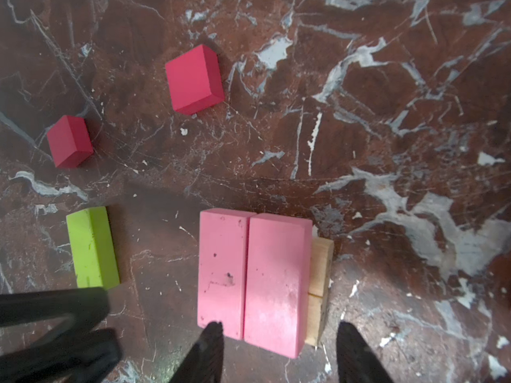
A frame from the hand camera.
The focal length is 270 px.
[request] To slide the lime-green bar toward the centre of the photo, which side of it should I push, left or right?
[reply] left
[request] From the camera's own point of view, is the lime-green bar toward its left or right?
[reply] left
